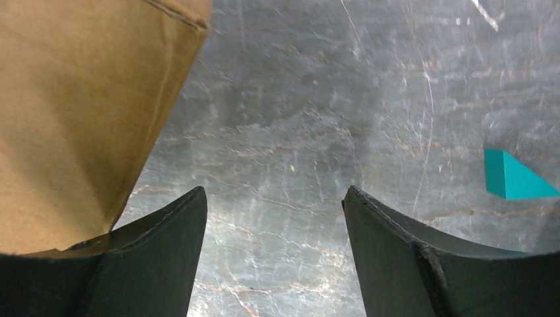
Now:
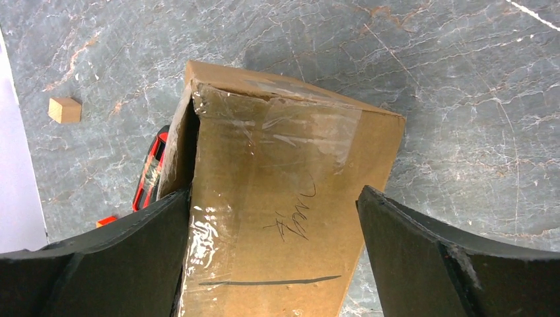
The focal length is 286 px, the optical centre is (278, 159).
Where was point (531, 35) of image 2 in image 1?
[468, 20]
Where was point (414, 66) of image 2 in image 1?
[360, 20]
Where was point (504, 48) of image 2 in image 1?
[444, 27]
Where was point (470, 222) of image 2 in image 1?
hidden
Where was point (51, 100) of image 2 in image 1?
out of view
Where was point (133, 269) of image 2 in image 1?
on the gripper
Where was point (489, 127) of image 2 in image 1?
[414, 103]
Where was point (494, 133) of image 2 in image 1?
[417, 110]
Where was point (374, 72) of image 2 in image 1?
[318, 16]
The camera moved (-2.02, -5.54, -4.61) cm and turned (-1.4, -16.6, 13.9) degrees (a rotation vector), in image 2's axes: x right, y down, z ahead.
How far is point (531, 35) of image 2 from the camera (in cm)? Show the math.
In image 1: (468, 20)
Lens distortion: small
With the camera's turn undone = (468, 20) rotated by (1.4, 16.6, -13.9) degrees = (567, -94)
Disparity in y = -94 - 35 = -129 px
Pixels from centre = -94 - 159 = -253 px
Depth = (focal length × move down - pixels from centre × move ahead) / disparity = (286 × (-5.54) - (-253) × (-4.61)) / (-129) = (-1584.44 - 1166.33) / (-129) = -2750.77 / (-129) = 21.3 cm
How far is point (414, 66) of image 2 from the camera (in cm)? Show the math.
In image 1: (360, 20)
Lens distortion: small
With the camera's turn undone = (360, 20) rotated by (1.4, 16.6, -13.9) degrees = (417, -35)
Disparity in y = -35 - 66 = -101 px
Pixels from centre = -35 - 159 = -194 px
Depth = (focal length × move down - pixels from centre × move ahead) / disparity = (286 × (-5.54) - (-194) × (-4.61)) / (-101) = (-1584.44 - 894.34) / (-101) = -2478.78 / (-101) = 24.5 cm
